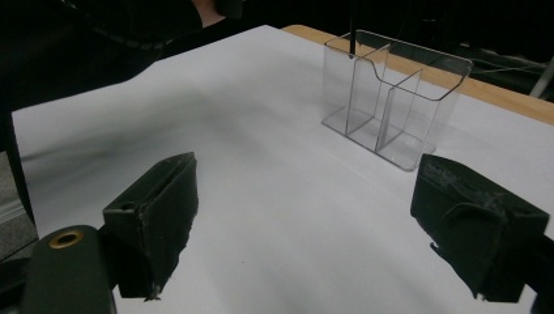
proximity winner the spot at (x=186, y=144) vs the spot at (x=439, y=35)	the spot at (x=186, y=144)
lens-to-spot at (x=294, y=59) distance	50.5 cm
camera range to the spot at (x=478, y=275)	6.8 cm
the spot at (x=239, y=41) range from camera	58.4 cm
